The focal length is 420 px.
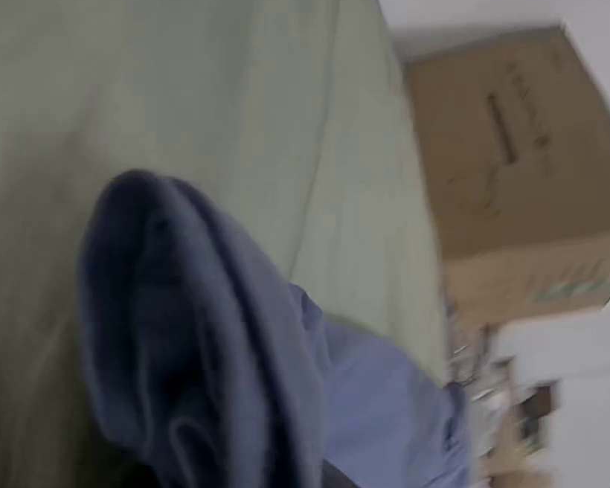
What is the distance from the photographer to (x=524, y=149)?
0.862 m

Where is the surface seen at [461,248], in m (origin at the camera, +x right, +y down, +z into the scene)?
(0.319, 0.010, 0.832)

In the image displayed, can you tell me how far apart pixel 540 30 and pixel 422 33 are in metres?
0.343

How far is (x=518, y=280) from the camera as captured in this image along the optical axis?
89.0 centimetres

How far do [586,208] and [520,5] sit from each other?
54.8 centimetres

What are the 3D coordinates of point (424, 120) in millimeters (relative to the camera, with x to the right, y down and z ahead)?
(304, -300, 1004)

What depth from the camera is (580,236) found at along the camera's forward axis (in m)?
0.735

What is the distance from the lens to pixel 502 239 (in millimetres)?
804

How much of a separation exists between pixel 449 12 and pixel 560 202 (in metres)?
0.544

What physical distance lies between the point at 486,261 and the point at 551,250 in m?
0.136

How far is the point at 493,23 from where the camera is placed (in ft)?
3.170

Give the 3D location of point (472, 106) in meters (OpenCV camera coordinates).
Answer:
(0.421, -0.328, 0.965)

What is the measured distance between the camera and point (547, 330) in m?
2.903

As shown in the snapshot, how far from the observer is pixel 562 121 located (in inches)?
33.34

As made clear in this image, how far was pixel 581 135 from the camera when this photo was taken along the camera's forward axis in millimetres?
814

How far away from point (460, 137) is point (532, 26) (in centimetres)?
42.1

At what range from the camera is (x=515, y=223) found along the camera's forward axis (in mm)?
806
